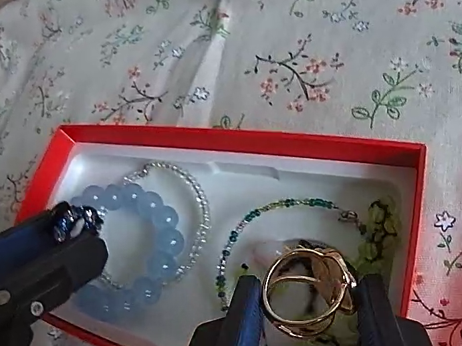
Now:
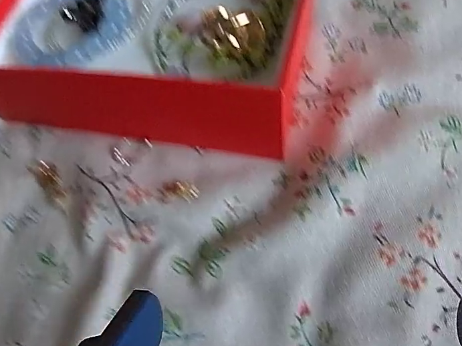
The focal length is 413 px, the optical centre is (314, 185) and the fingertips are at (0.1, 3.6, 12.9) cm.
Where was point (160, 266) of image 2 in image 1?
out of view
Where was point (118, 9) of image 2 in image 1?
[166, 231]
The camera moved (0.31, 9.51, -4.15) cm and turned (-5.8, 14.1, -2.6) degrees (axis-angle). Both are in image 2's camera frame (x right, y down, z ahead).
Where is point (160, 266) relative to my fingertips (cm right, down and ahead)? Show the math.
In image 1: out of view, so can't triangulate
Depth ≈ 18.6 cm
Right of the camera ≈ -7.4 cm
Down from the camera ≈ 3.9 cm
From the fingertips = (right, down, depth) - fingertips = (-7.4, 3.9, 18.6) - (0.1, 3.6, 12.9) = (-7.5, 0.3, 5.7) cm
Would closing now pinch that exact spot? no
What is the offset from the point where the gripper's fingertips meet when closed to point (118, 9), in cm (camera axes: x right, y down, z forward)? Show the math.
In image 1: (166, 231)
Lens distortion: too large to triangulate
Depth ≈ 19.0 cm
Right of the camera ≈ -10.6 cm
Down from the camera ≈ -9.5 cm
From the fingertips = (right, down, depth) - fingertips = (-10.6, -9.5, 19.0) - (0.1, 3.6, 12.9) = (-10.7, -13.1, 6.1) cm
Would closing now pinch that exact spot? no
